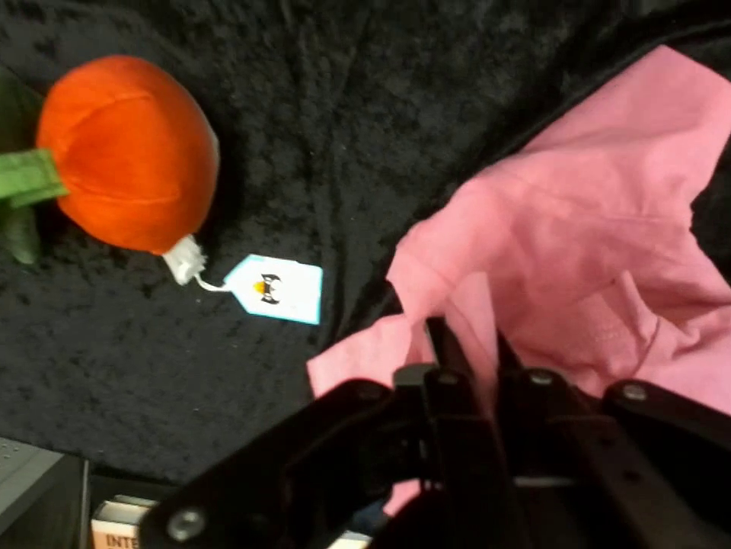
1. Distance, the orange toy radish at pixel (129, 152) to the surface at (272, 364), in inches?
About 5.7 inches.
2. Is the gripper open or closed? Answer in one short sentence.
The gripper looks closed, pinching some fabric.
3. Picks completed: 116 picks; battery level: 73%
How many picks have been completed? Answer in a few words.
116 picks
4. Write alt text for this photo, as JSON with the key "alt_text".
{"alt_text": "A black robot gripper at a piece of pink cloth on a dark surface, with an orange plush vegetable to the left."}
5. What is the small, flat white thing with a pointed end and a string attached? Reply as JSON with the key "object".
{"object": "tag"}
6. i need the depth for the surface at (318, 277)
(in inches)
About 11.6 inches.
7. I'd like to know how much farther the orange toy radish at pixel (129, 152) is than the surface at (397, 436) from where the camera is. (in inches)
About 4.2 inches.
8. Check the photo: how much farther is the surface at (272, 364) than the surface at (231, 98), in inches?
About 1.7 inches.
